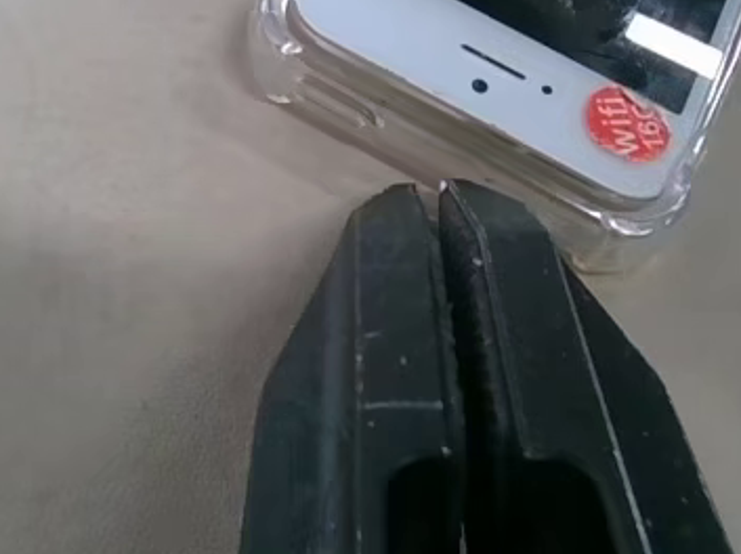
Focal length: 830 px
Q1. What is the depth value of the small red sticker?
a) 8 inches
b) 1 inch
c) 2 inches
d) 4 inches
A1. d

